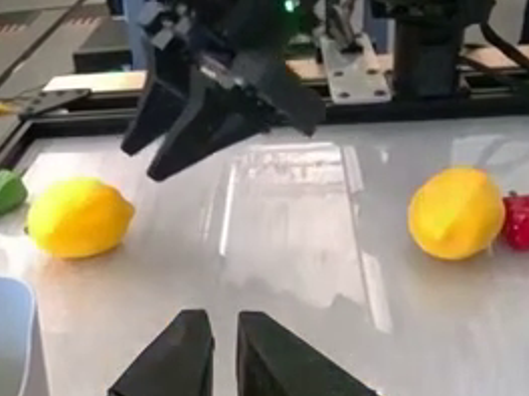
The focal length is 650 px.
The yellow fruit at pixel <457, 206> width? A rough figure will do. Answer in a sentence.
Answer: Edge to edge, the yellow fruit at pixel <457, 206> spans 2 inches.
